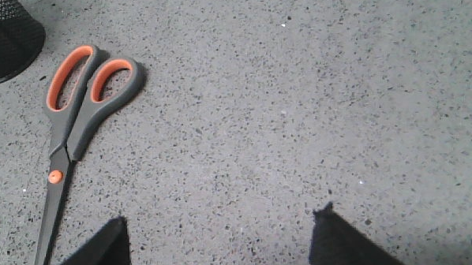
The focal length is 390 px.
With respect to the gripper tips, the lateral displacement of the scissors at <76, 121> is 11.0 centimetres to the left.
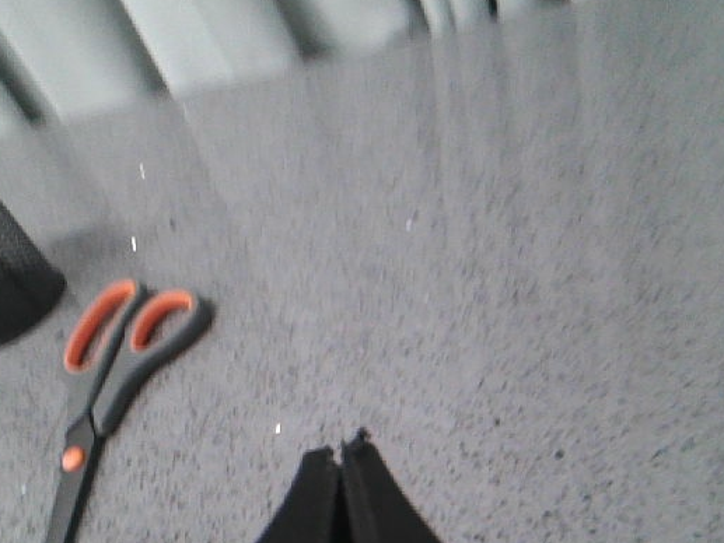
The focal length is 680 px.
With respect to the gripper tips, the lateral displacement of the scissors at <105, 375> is 11.8 centimetres to the left.
